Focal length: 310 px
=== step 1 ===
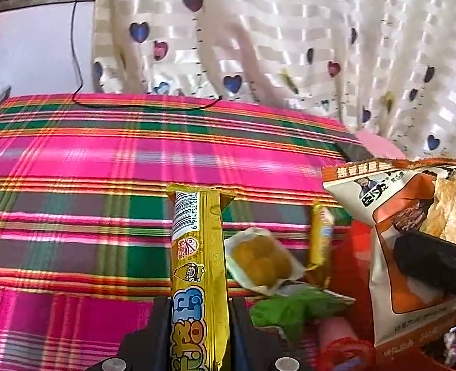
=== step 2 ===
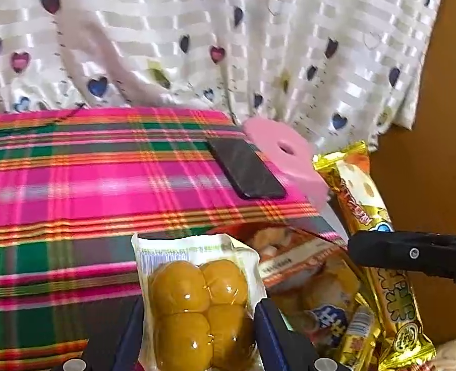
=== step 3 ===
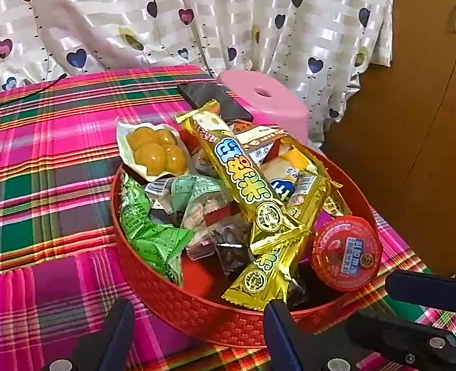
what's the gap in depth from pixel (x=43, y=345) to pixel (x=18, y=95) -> 320 mm farther.
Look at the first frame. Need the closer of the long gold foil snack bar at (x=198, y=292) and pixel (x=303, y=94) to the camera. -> the long gold foil snack bar at (x=198, y=292)
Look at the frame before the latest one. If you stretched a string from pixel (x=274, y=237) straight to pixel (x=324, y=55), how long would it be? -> ~750 mm
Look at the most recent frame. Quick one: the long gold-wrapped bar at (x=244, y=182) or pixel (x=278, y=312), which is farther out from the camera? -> The long gold-wrapped bar at (x=244, y=182).
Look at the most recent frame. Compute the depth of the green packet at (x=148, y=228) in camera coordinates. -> 187 mm from the camera.
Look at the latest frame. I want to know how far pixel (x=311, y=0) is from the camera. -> 779 mm or so.
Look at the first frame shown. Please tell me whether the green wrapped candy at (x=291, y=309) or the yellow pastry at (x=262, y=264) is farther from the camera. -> That's the yellow pastry.
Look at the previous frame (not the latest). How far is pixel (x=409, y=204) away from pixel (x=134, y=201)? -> Best guess: 892 mm.
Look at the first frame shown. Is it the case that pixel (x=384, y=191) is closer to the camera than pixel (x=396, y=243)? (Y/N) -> N
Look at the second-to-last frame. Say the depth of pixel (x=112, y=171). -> It's 393 mm away.
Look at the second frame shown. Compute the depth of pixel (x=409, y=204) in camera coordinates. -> 896 mm, roughly.
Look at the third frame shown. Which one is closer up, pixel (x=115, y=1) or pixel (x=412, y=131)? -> Pixel (x=115, y=1) is nearer.
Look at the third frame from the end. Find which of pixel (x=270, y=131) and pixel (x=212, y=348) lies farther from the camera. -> Pixel (x=270, y=131) sits farther back.
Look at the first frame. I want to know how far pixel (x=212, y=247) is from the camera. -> 122 mm.
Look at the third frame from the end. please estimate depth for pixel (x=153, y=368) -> It's about 72 mm away.
